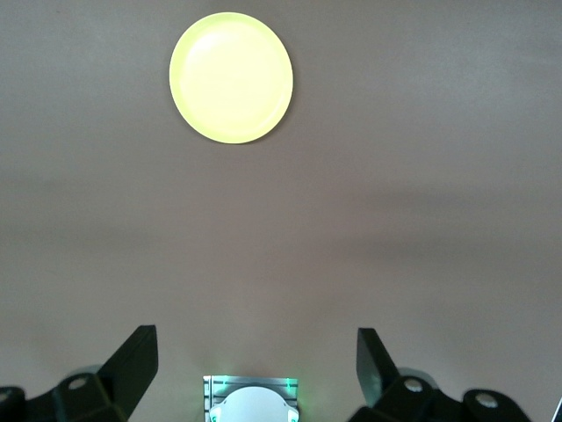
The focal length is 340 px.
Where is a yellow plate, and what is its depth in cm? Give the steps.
Position in the image: (231, 77)
Edge pixels: (169, 78), (293, 78)
Span in the image = 293 - 169 = 124 px
True span ≈ 18.5 cm
Distance from the camera = focal length * true span / span in the image = 340 * 18.5 / 124 = 50.7 cm
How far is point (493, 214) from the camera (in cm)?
59.2
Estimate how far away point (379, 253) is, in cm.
61.4
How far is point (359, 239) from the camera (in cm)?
60.5
